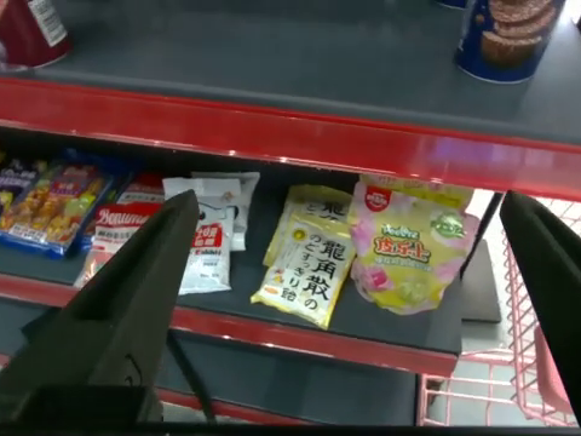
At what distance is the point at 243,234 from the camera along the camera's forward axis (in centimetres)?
71.4

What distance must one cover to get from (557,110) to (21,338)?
123.8 cm

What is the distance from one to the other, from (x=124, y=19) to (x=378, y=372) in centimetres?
88.4

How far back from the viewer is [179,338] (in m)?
1.05

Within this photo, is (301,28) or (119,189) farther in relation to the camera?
(119,189)

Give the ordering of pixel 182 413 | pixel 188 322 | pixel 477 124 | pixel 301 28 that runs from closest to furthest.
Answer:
pixel 477 124 → pixel 301 28 → pixel 188 322 → pixel 182 413

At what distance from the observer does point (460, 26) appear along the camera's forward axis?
0.37m

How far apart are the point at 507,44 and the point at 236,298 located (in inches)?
20.77

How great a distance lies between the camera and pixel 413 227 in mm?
529

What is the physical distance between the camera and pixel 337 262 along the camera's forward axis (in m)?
0.67

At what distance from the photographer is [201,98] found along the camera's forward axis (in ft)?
1.00

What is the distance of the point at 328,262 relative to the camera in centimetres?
67.1

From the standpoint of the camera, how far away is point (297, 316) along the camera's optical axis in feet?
2.08

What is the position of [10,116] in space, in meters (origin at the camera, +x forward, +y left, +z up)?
(0.353, 0.238, 0.086)

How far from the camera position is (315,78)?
0.31 metres

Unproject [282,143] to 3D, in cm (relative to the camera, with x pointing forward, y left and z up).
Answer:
(30.4, 0.5, 5.7)

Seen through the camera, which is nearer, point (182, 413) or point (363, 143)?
point (363, 143)

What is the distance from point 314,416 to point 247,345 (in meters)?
0.23

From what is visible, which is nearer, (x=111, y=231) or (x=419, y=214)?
(x=419, y=214)

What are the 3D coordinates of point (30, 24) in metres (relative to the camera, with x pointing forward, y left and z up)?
(0.318, 0.200, 0.149)

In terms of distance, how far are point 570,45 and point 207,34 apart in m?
0.33

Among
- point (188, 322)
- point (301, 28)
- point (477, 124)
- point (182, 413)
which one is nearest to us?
point (477, 124)

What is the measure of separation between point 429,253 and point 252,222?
346mm
